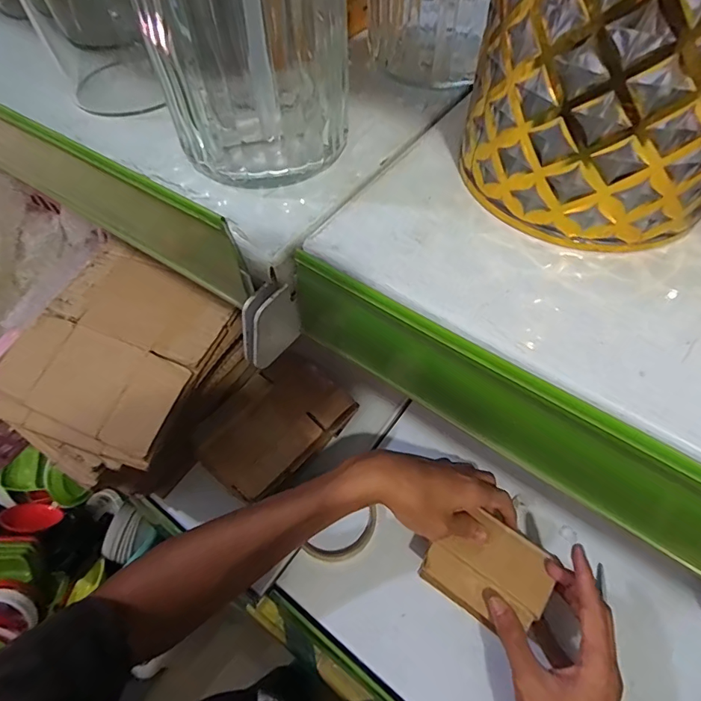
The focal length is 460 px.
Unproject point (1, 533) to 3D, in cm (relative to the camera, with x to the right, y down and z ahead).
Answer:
(-53.6, 28.1, 70.3)

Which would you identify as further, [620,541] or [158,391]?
[620,541]

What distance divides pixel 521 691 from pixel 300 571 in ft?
0.686

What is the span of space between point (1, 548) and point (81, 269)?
1.642ft

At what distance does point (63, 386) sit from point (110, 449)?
0.223 ft

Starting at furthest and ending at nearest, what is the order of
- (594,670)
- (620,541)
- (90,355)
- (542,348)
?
1. (620,541)
2. (90,355)
3. (594,670)
4. (542,348)

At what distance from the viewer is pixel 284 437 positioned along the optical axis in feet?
1.455

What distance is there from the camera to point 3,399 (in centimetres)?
38.0

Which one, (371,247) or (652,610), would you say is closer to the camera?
(371,247)

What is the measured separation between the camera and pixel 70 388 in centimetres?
36.9

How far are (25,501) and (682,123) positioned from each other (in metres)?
0.936

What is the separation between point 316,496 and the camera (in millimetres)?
364

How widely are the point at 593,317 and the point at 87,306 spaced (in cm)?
40.3

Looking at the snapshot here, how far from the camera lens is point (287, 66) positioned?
21.2cm

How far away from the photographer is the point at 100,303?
408mm

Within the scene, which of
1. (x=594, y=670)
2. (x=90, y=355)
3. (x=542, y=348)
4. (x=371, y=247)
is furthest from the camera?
(x=90, y=355)

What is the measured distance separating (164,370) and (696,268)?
13.51 inches

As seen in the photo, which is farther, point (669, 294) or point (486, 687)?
point (486, 687)

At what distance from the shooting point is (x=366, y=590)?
0.429 m

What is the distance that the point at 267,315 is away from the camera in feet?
0.570

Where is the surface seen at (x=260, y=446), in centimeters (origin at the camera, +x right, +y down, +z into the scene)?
(-8.7, 9.3, 44.1)

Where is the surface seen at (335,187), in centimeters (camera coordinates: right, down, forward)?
(-0.6, -6.9, 19.3)

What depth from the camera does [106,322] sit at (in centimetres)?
39.6
